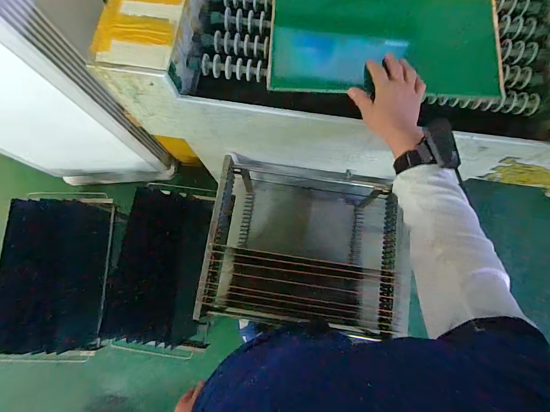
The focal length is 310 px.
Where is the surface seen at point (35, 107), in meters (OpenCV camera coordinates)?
(-0.912, -0.376, 1.179)

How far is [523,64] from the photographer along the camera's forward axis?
59.4cm

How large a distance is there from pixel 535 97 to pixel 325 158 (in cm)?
42.6

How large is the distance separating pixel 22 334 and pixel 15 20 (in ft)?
3.516

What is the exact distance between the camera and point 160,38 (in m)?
0.538

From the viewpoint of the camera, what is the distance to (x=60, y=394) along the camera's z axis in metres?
1.903

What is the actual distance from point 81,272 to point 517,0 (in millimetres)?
1601

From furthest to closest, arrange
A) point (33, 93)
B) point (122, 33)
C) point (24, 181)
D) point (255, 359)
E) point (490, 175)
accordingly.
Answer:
point (24, 181) > point (33, 93) > point (255, 359) > point (490, 175) > point (122, 33)

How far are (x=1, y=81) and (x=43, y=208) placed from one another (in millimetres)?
480

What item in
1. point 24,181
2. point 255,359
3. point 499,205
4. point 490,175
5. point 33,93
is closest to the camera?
point 490,175

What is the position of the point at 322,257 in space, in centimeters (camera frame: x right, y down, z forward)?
(16.2, 17.5, 105.5)

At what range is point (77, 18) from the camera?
852 mm

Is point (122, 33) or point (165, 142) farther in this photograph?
point (165, 142)

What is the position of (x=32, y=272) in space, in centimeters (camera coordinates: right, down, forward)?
(-95.3, 26.3, 121.7)

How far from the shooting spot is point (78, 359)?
3.884 ft

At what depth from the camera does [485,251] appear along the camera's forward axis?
0.402 m

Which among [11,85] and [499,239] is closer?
[499,239]

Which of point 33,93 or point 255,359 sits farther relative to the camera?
point 33,93

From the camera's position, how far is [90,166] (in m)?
1.399

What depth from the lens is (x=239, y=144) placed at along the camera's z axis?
804 millimetres

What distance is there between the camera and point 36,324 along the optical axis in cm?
117.9

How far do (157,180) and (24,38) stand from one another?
34.35 inches

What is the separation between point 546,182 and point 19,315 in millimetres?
1694
